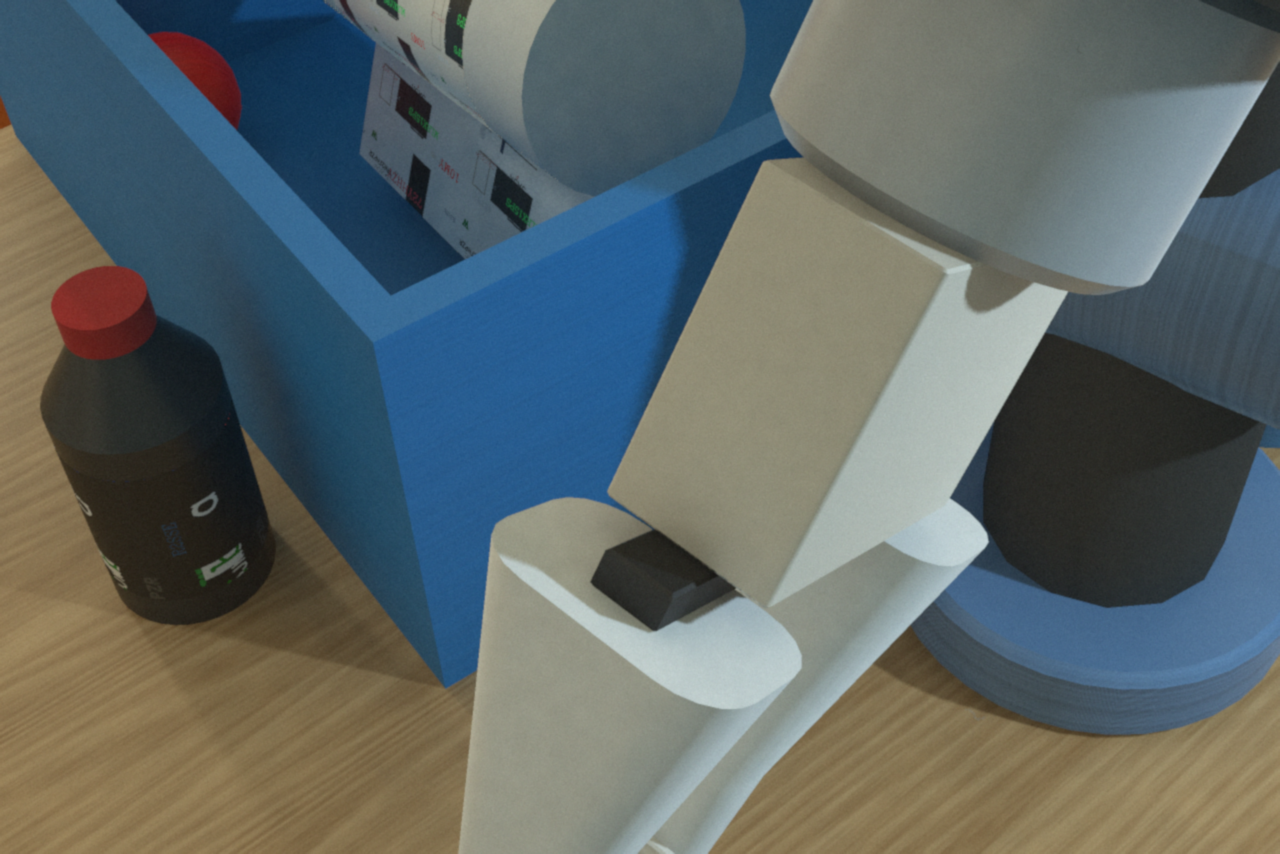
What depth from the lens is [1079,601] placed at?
1.846 ft

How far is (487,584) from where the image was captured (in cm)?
21.5

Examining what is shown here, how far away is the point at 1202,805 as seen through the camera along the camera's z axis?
1.800ft

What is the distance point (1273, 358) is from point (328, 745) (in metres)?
0.330

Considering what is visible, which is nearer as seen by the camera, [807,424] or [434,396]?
[807,424]

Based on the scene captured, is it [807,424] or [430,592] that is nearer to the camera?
[807,424]

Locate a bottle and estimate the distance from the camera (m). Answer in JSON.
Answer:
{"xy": [154, 453], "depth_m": 0.547}

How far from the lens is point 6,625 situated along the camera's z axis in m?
0.614

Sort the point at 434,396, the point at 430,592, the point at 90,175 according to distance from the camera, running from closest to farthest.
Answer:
the point at 434,396 → the point at 430,592 → the point at 90,175

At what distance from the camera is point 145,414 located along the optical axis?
0.542 metres

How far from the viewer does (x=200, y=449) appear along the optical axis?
55.9 centimetres

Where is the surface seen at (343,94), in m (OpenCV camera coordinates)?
(-0.145, -0.163, 0.824)

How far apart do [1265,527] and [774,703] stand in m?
0.364

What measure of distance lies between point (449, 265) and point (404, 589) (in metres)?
0.207

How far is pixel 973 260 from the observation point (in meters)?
0.200

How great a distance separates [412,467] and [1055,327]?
7.62 inches

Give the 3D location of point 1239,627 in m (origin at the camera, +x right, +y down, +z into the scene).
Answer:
(0.198, 0.066, 0.553)

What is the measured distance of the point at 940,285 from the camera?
192mm
